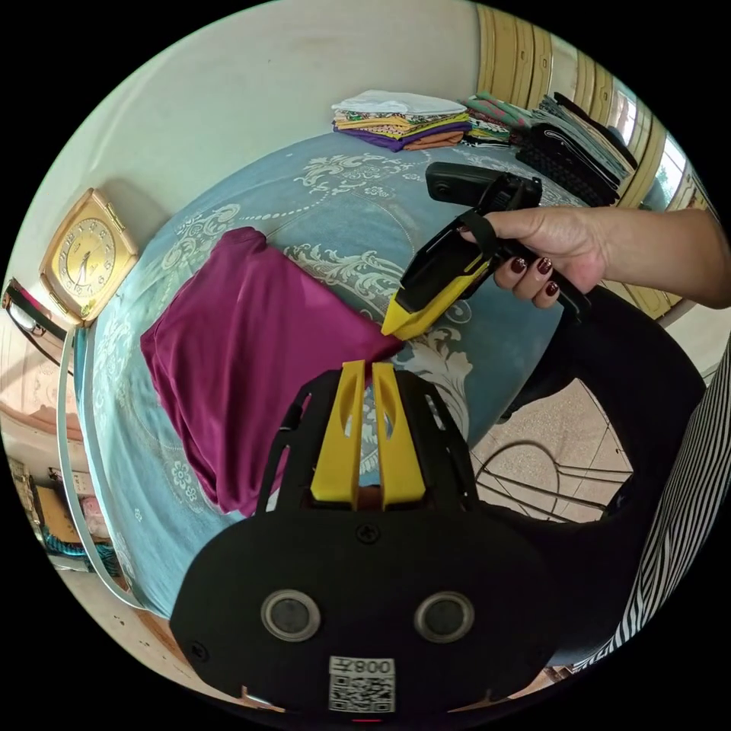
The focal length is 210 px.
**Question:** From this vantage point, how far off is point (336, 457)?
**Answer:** 7.3 centimeters

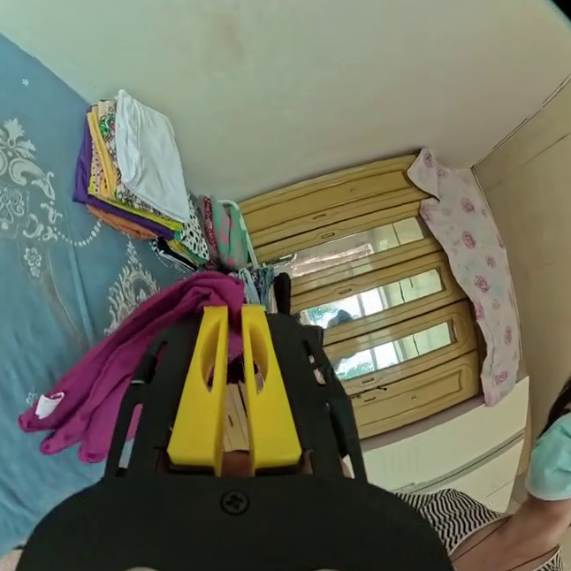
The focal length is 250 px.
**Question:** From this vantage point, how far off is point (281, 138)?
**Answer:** 138.0 centimeters

